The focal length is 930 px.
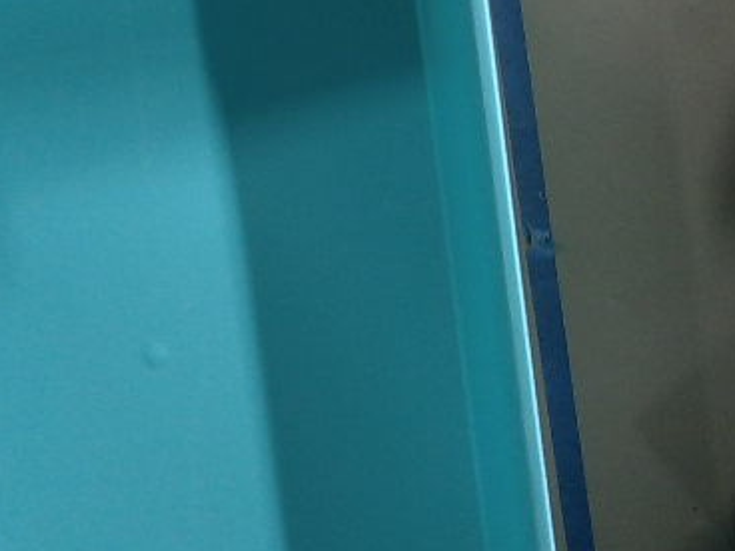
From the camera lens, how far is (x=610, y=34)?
0.326 metres

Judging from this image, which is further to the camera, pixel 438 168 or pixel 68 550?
pixel 68 550

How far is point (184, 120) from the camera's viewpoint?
0.331 m

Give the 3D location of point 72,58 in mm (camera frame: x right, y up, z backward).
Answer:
(-107, 79, -328)

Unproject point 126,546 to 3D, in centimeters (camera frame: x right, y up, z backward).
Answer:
(-9.1, -10.2, -35.5)

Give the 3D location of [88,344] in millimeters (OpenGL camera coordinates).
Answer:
(-104, -26, -344)

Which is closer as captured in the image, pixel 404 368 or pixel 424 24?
pixel 424 24

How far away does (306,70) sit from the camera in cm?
32.7

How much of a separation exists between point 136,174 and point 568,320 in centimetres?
16.6

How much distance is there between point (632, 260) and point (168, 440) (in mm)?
182

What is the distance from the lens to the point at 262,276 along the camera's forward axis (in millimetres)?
339

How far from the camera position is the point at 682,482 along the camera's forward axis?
1.147 ft

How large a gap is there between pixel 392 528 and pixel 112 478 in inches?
4.18

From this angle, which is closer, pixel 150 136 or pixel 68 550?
pixel 150 136

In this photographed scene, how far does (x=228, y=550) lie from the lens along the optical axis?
354 millimetres

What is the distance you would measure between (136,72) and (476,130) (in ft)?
0.470

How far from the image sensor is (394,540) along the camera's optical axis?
353mm

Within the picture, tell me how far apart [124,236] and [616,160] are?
0.591 feet

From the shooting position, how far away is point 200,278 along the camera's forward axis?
34.0 cm

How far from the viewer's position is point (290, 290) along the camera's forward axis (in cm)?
34.0
